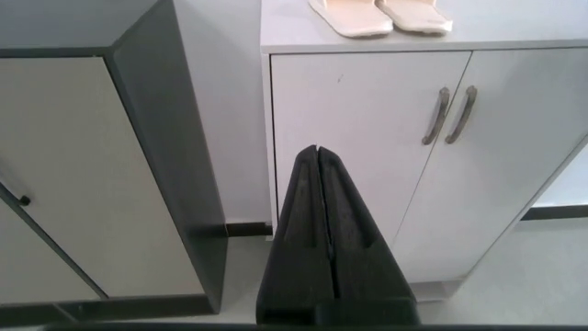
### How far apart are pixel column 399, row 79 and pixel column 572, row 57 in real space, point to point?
0.201 metres

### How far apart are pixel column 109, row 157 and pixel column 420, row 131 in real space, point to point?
0.415 metres

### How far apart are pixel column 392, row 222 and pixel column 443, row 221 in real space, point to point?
0.098 metres

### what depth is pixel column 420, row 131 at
0.398 metres

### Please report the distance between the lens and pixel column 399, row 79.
0.342 metres

